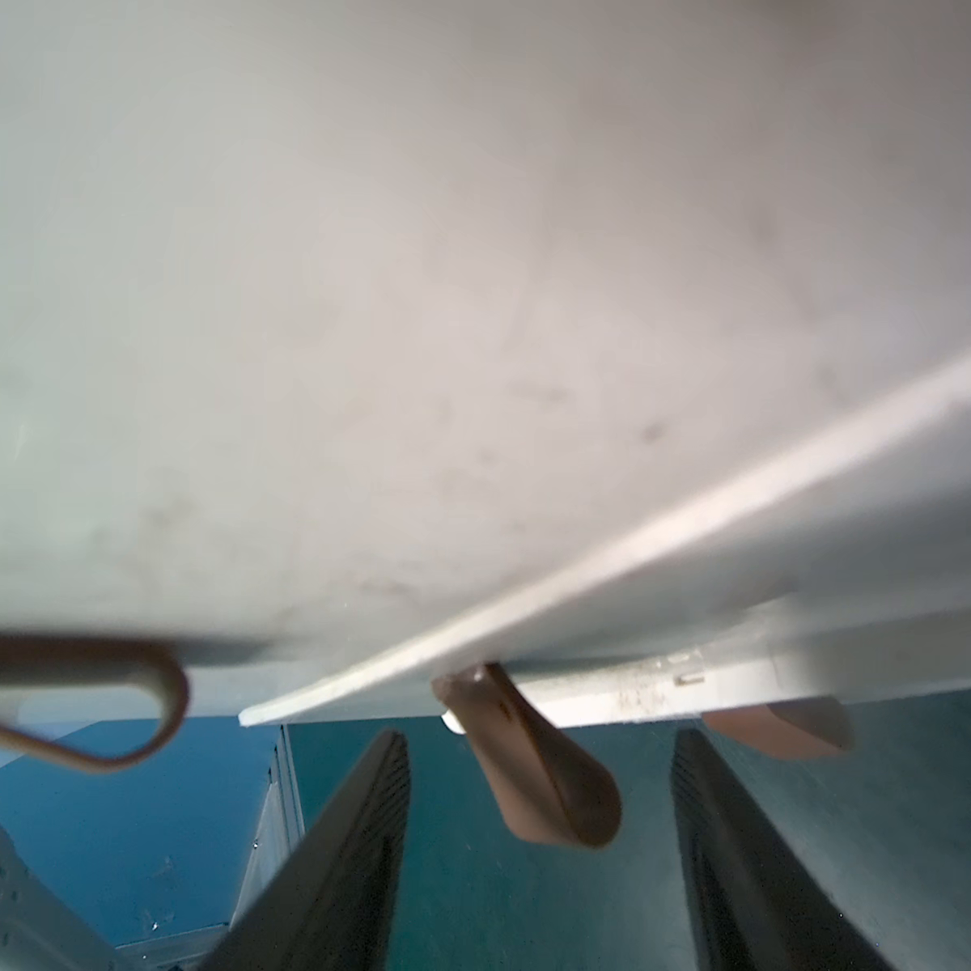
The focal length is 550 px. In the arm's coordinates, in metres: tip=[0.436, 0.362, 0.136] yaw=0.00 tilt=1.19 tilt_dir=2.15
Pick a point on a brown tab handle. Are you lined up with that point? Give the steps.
Brown tab handle: at (540, 782)
Where the gripper would land if lowered straight down: (561, 777)
Gap right in the picture ≈ -0.003 m
Gap up in the picture ≈ -0.001 m
Picture right, in the arm's axes = (cos(yaw), sin(yaw)) = (cos(0.00), sin(0.00)) = (1.000, 0.000)
Picture up, in the arm's axes = (-sin(yaw), cos(yaw)) = (0.000, 1.000)
Move = gap right * picture right + gap up * picture up = -0.003 * (1.000, 0.000) + (-0.001) * (0.000, 1.000) = (-0.003, -0.001) m
Target = tip + move = (0.436, 0.362) + (-0.003, -0.001) = (0.433, 0.361) m
Distance to move = sqrt((-0.003)^2 + (-0.001)^2) = 0.003 m
Lined up (within 0.02 m)? 0.003 < 0.02, so yes
